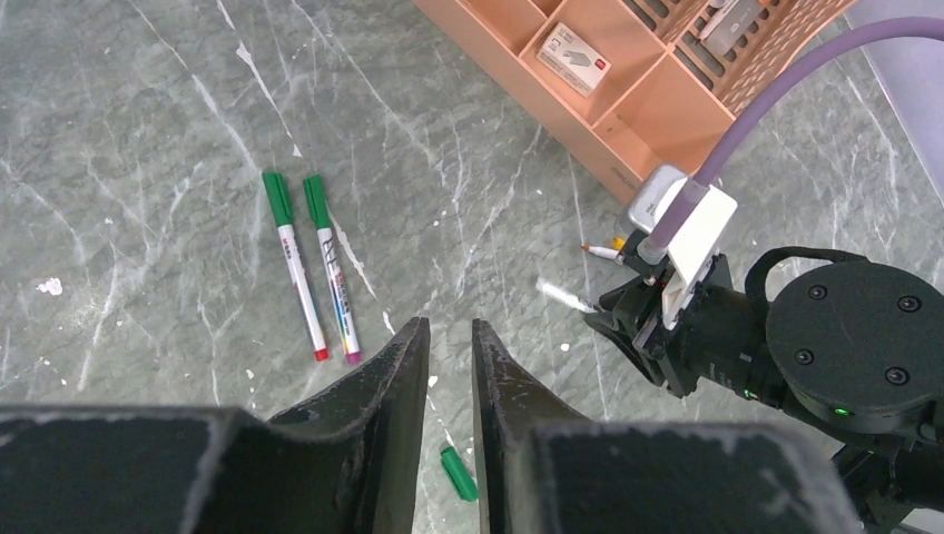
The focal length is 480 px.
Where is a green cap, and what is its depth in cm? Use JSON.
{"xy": [276, 194], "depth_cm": 34.4}
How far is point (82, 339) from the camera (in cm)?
31.0
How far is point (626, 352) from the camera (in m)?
0.36
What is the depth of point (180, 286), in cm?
32.9
